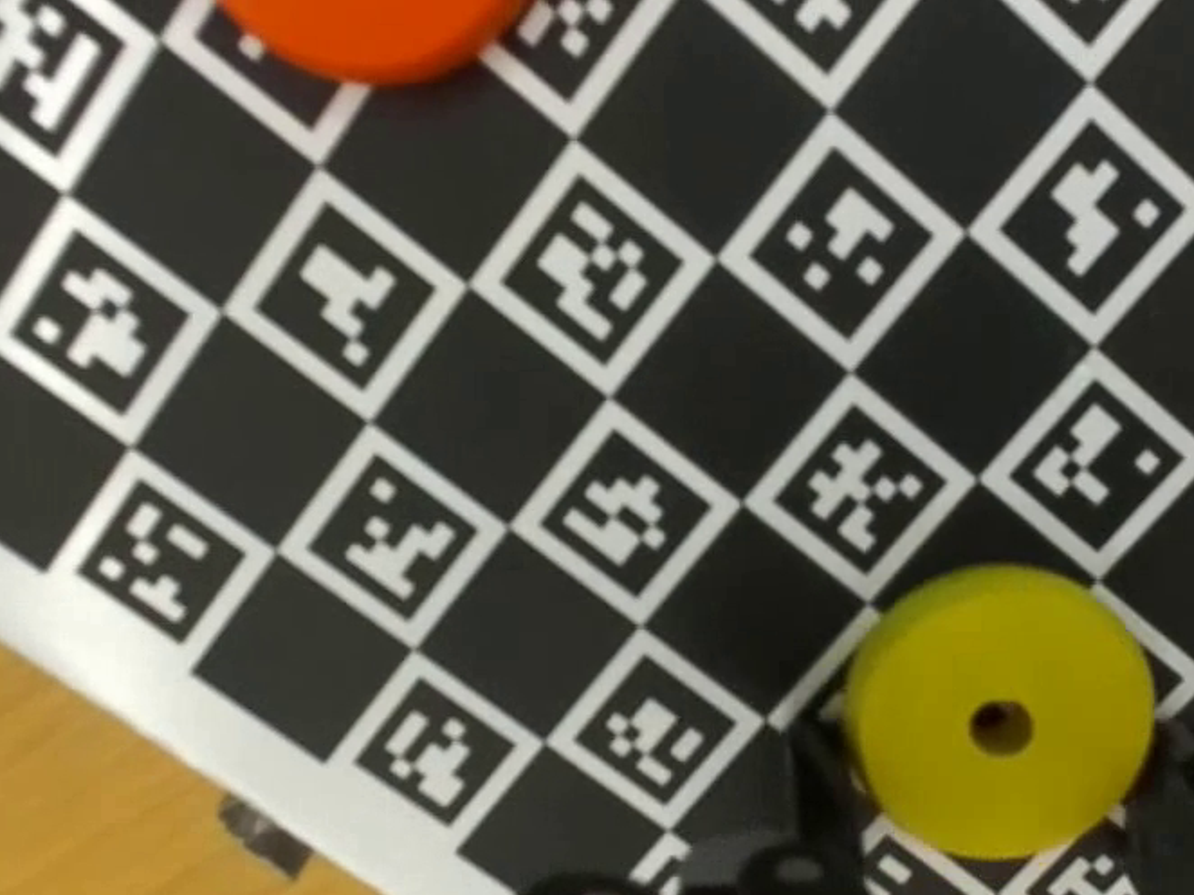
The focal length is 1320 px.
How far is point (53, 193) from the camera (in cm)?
14.6
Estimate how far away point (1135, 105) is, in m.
0.14
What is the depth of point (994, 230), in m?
0.15
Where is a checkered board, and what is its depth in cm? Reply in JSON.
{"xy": [753, 628], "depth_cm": 16.3}
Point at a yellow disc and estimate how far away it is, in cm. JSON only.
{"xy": [951, 701], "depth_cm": 15.7}
